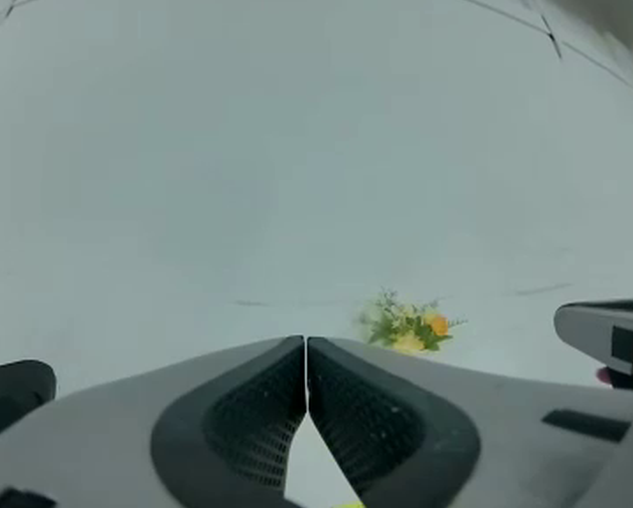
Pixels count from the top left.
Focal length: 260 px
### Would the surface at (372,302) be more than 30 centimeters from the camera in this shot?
Yep

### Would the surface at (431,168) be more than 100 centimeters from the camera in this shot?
Nope

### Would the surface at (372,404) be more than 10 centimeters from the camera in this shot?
Nope

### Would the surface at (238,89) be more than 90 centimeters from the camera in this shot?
Nope

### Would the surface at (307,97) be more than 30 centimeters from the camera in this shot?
Yep

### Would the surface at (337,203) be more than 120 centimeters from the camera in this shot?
Nope

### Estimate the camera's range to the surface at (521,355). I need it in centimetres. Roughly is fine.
Approximately 65 centimeters

